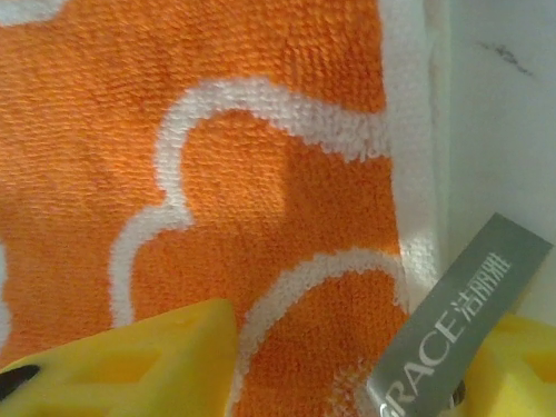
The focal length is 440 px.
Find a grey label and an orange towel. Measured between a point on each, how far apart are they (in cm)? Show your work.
Grey label: at (423, 366), depth ≈ 7.0 cm
Orange towel: at (212, 52), depth ≈ 7.7 cm
Offset across the image ≈ 6.3 cm
Depth offset = 7.7 - 7.0 = 0.7 cm
Total distance = sqrt(offset across the image^2 + depth offset^2) = sqrt(6.3^2 + 0.7^2) = 6.3 cm
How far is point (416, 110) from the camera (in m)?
0.07
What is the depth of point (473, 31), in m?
0.08
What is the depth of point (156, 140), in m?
0.09
